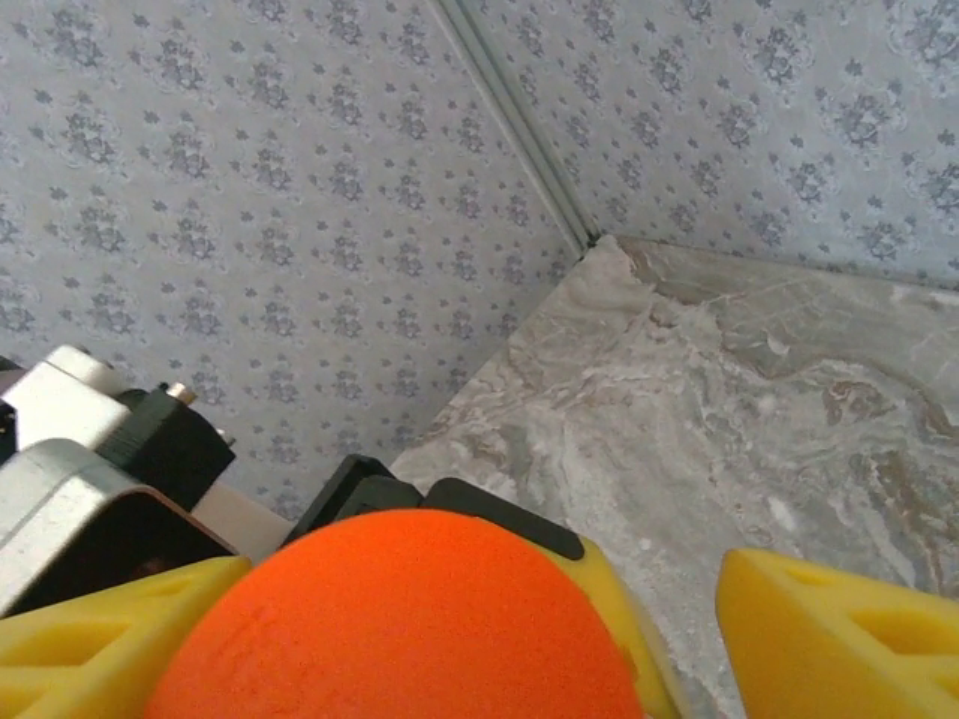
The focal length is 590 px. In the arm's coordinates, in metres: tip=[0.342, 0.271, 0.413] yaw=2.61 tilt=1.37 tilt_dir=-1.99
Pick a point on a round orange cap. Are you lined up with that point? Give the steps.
Round orange cap: pixel (405, 629)
Where the gripper would land, going straight down: below the picture
Gap right in the picture ≈ 0.010 m
Gap up in the picture ≈ -0.024 m (measured parallel to the ground, though from here the point appears above the landing spot)
Picture right, in the arm's axes = (cos(yaw), sin(yaw)) = (cos(2.61), sin(2.61)) = (-0.862, 0.507)
Picture up, in the arm's axes = (-sin(yaw), cos(yaw)) = (-0.507, -0.862)
Move = gap right × picture right + gap up × picture up = 0.010 × (-0.862, 0.507) + (-0.024) × (-0.507, -0.862) = (0.004, 0.026) m
Target = tip + move = (0.342, 0.271) + (0.004, 0.026) = (0.346, 0.297) m
Distance to move = √(0.004² + 0.026²) = 0.026 m
Lined up (within 0.02 m)? 0.026 ≥ 0.02, so no
